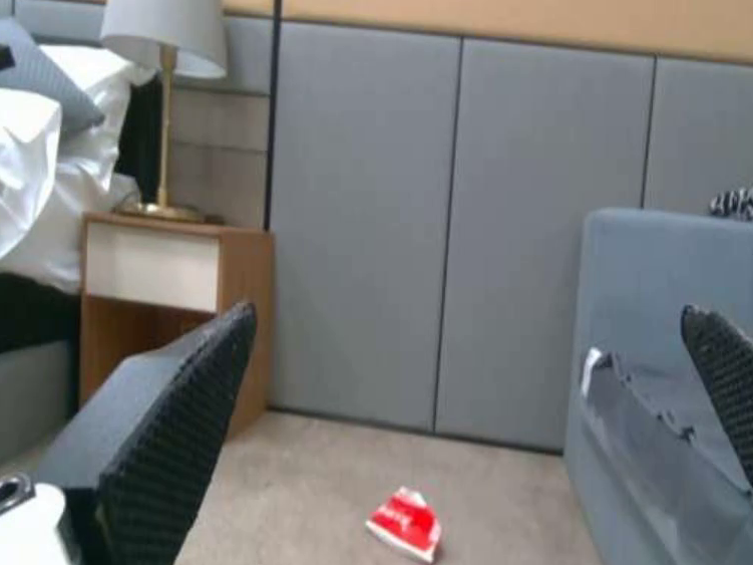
Q1. Give your best guess for how wide the red snack wrapper at 405,524 is. Measure in mm. A rough figure will do.
A1. 133 millimeters

